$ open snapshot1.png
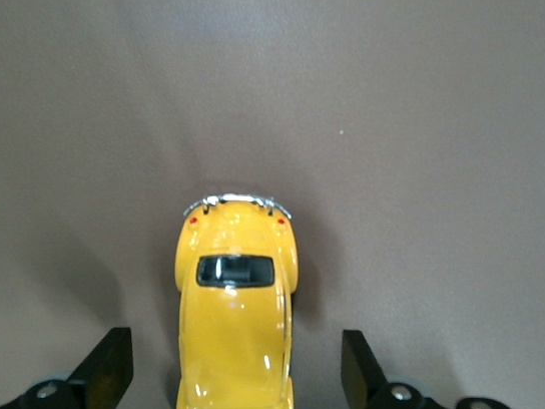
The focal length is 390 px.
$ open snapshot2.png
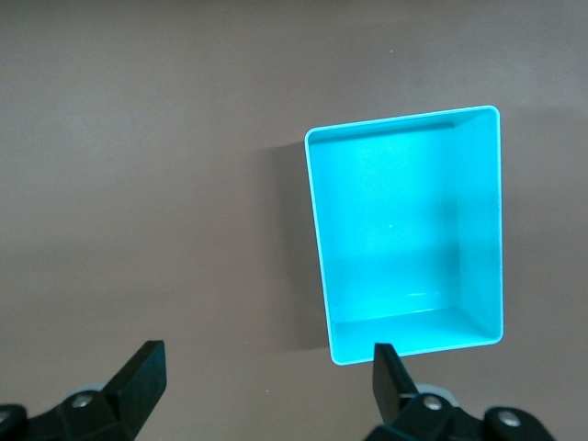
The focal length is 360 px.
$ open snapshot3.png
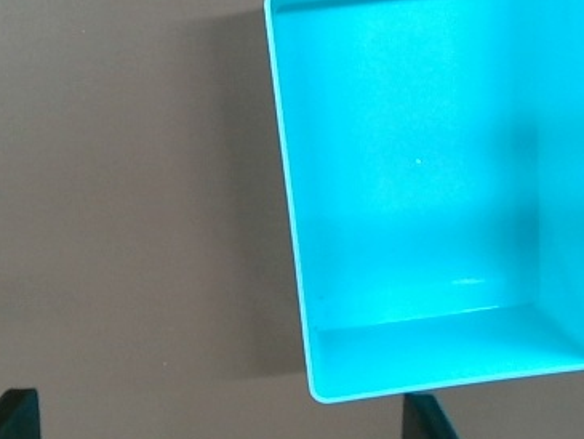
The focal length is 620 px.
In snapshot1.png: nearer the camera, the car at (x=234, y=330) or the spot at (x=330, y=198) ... car at (x=234, y=330)
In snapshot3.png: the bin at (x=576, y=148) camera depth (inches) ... 19.5
